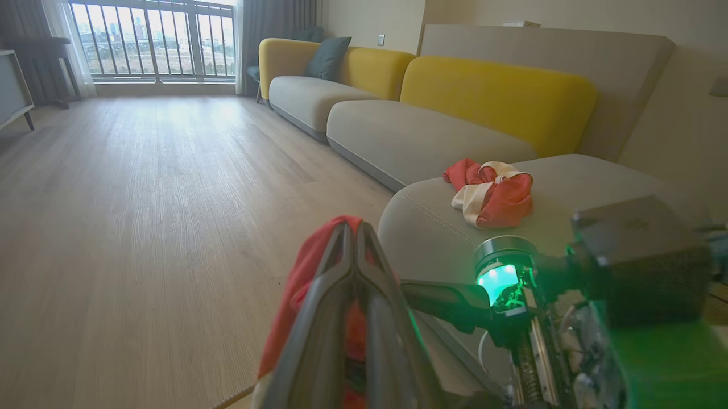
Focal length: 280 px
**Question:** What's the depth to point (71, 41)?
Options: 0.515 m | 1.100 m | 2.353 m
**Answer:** 2.353 m

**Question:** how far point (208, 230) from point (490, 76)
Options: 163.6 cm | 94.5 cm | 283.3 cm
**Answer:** 163.6 cm

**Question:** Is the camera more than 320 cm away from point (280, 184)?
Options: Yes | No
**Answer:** No

